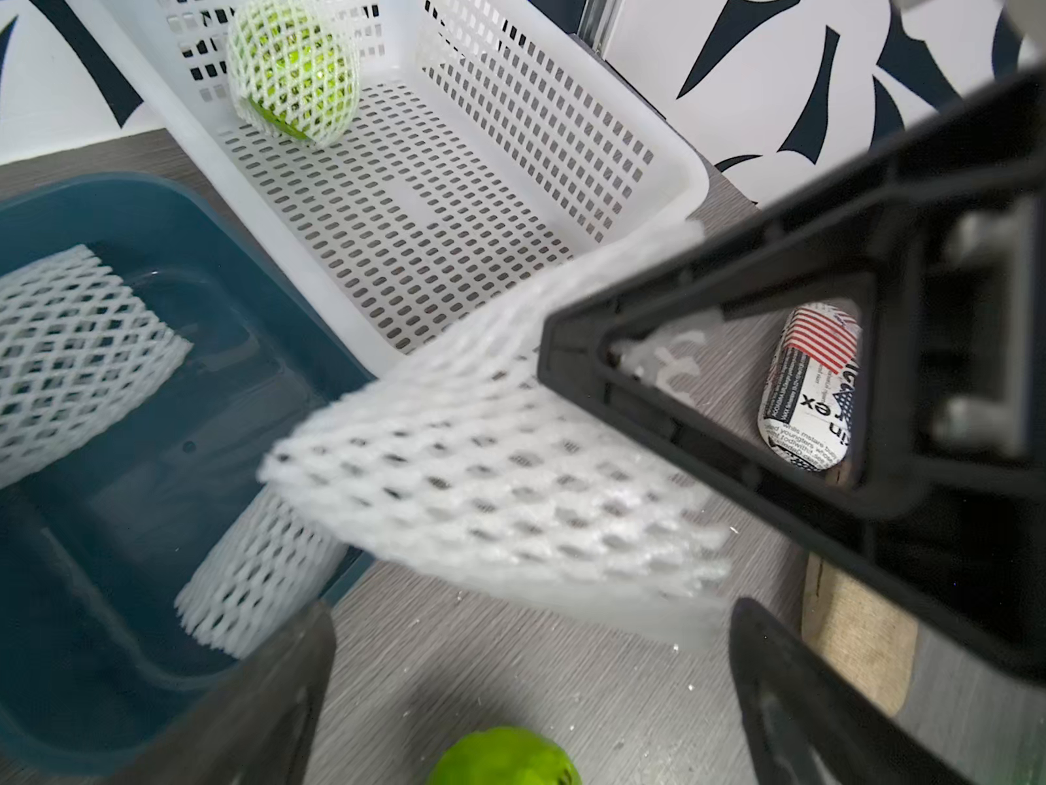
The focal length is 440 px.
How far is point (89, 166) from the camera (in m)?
0.309
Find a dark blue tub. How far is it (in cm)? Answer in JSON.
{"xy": [156, 488], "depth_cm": 22.8}
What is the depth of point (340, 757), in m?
0.204
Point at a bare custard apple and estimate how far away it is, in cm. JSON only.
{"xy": [506, 757], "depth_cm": 17.9}
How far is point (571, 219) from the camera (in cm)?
36.9
